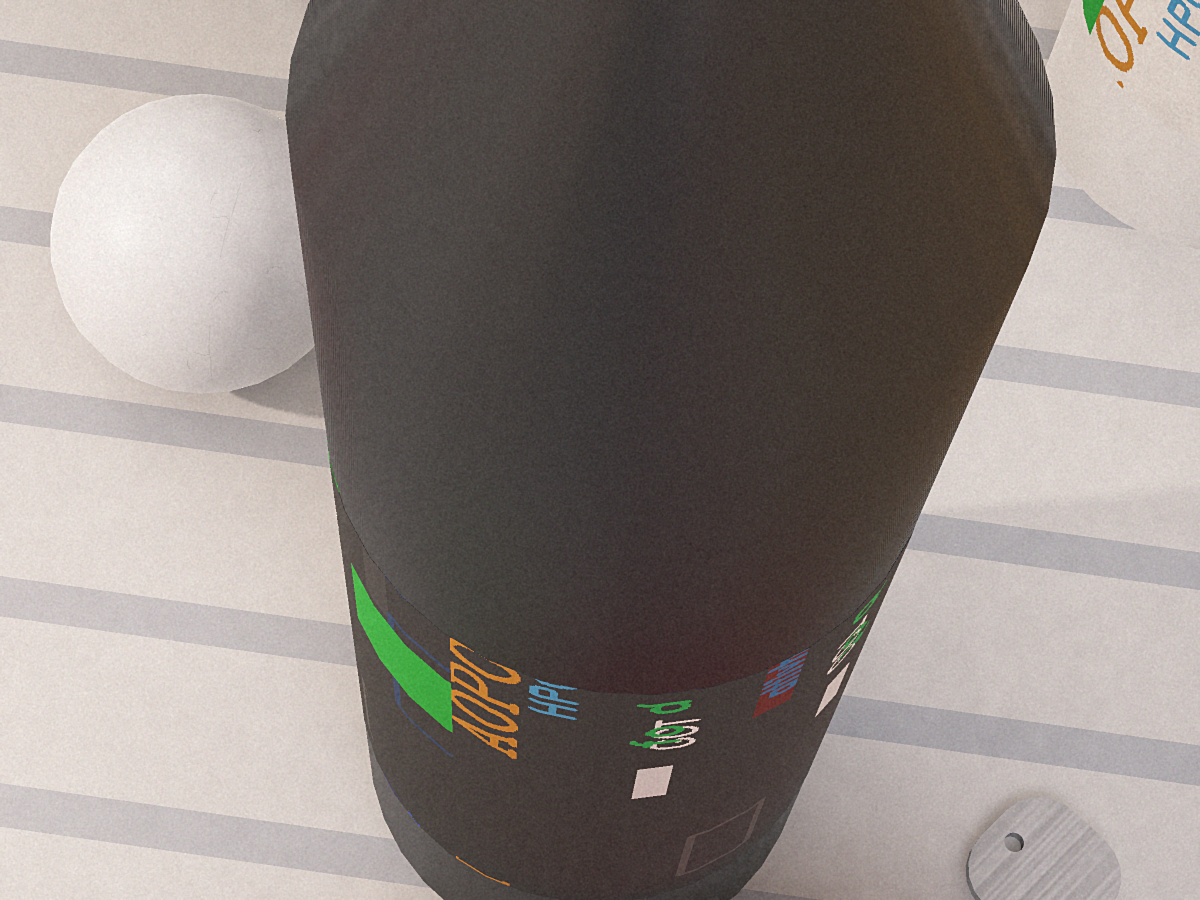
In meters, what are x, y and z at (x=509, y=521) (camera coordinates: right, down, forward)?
(-0.011, 0.008, 0.274)

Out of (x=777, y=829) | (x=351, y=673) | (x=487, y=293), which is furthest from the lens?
(x=351, y=673)

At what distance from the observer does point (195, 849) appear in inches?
18.25

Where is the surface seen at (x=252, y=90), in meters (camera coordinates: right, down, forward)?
(-0.080, -0.083, 0.539)

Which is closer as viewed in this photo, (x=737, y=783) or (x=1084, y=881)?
(x=737, y=783)

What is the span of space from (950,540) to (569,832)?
0.488 feet

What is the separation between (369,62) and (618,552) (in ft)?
0.213

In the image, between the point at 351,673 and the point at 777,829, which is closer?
the point at 777,829

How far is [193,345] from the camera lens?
46.4cm

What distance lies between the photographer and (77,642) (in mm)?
481

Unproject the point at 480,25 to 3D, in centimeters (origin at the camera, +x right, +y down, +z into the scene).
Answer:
(-1.2, -4.2, 22.9)

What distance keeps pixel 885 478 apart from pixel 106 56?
0.318m

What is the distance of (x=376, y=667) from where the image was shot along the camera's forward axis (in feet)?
1.219

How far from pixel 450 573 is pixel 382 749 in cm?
12.3

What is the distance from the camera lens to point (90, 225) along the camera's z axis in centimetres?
46.1

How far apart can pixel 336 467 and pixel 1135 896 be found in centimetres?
22.4

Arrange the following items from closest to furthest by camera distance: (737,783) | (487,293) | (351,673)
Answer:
1. (487,293)
2. (737,783)
3. (351,673)

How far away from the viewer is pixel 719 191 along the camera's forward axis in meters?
0.229

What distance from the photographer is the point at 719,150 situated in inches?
8.89

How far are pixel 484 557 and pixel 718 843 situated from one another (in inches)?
5.31

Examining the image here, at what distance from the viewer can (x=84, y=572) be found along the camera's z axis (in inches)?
19.18

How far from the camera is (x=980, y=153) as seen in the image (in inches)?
9.67

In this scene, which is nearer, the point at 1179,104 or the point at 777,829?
the point at 777,829
